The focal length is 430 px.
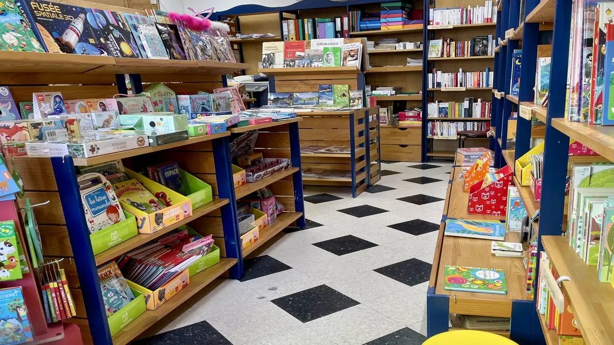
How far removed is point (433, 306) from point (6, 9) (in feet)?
6.26

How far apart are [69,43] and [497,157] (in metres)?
2.70

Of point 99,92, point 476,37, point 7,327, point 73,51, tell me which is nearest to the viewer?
point 7,327

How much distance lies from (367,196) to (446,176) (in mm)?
1195

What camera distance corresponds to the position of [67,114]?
5.84 feet

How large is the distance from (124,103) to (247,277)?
114 cm

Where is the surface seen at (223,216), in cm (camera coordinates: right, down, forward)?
(-46, 25, 237)

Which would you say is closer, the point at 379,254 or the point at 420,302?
the point at 420,302

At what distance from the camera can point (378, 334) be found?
1.80 meters

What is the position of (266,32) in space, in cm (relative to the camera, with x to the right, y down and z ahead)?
(-61, -214, 651)

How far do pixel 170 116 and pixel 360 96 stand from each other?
2577mm

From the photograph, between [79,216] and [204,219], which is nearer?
[79,216]

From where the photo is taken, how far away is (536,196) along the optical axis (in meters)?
1.46

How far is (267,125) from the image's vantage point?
8.57ft

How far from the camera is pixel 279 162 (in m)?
3.08

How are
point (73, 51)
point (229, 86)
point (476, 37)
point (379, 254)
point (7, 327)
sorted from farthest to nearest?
point (476, 37), point (229, 86), point (379, 254), point (73, 51), point (7, 327)

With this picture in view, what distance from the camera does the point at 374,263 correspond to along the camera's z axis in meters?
2.52

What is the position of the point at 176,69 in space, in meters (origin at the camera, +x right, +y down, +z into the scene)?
(-0.73, -0.58, 2.40)

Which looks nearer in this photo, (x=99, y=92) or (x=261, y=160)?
(x=99, y=92)

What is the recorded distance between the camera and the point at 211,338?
72.2 inches

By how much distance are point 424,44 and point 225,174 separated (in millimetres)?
3902

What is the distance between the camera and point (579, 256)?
1.08 m

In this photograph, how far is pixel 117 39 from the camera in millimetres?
2029
